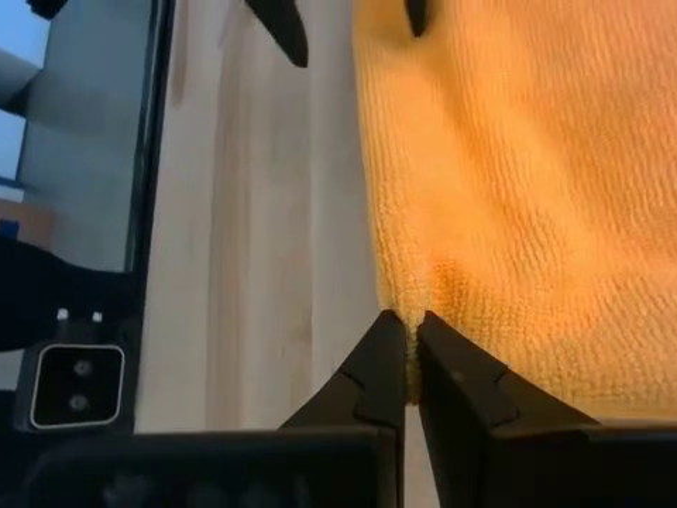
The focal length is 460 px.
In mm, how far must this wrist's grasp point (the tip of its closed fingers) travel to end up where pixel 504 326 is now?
26

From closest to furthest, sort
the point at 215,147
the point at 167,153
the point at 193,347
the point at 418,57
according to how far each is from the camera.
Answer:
the point at 418,57, the point at 193,347, the point at 215,147, the point at 167,153

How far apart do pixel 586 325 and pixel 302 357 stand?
12.4cm

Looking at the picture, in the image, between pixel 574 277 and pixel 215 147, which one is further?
pixel 215 147

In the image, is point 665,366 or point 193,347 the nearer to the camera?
point 665,366

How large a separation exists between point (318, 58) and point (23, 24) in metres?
3.937

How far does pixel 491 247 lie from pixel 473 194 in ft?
0.065

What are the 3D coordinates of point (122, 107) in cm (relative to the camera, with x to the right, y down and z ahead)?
(-89.9, -61.0, 198.0)

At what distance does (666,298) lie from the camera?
0.353ft

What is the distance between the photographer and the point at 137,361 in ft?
0.935

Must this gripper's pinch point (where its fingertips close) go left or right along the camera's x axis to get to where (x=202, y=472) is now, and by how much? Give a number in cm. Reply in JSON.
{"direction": "left", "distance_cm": 2.9}

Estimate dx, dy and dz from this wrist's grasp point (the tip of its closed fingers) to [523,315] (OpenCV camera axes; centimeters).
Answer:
(3.0, -0.2, 1.0)

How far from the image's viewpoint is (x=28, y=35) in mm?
3281

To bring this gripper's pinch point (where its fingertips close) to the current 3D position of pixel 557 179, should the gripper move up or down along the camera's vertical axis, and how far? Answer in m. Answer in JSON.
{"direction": "up", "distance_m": 0.041}

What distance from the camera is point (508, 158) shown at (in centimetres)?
14.0

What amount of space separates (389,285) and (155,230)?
238mm

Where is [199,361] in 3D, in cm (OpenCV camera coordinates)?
(-7.3, 5.7, 25.0)

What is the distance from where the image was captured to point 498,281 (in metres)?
0.123

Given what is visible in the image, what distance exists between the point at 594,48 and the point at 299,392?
171 mm

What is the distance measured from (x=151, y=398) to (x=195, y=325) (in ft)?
0.175

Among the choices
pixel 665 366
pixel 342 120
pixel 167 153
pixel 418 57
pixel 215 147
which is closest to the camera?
pixel 665 366

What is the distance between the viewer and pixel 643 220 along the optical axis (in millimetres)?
119

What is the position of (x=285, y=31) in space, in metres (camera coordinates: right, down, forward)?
(-0.020, -0.087, 0.181)

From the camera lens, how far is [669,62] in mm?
122

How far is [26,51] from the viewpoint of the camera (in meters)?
3.312

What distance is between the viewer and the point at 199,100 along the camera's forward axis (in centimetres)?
30.7
